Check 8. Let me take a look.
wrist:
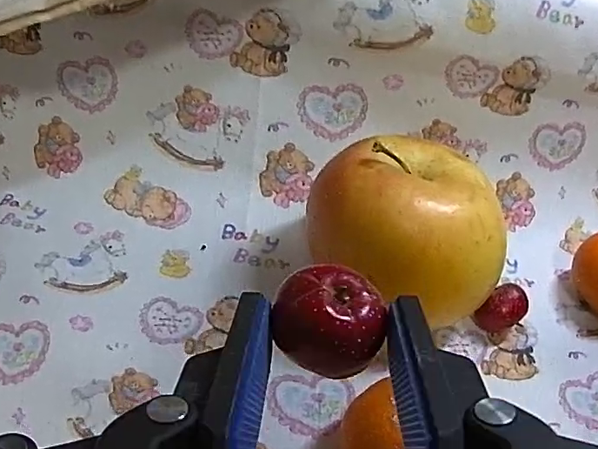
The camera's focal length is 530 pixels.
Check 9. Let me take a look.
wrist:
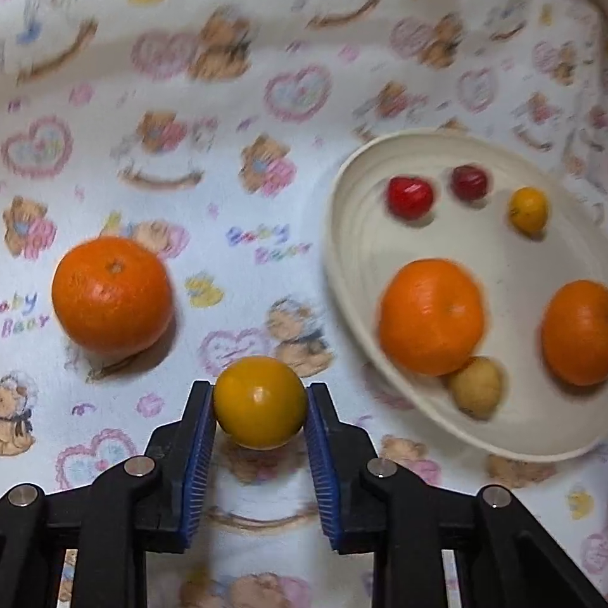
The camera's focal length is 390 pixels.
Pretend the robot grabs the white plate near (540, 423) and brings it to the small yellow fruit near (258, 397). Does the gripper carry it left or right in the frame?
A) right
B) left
B
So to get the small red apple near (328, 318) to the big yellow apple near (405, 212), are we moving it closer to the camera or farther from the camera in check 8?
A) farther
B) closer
A
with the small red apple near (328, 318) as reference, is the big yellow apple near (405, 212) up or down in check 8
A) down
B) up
B
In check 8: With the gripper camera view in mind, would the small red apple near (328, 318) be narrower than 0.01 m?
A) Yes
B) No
B
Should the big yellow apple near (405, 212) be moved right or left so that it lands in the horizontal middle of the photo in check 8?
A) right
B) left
B
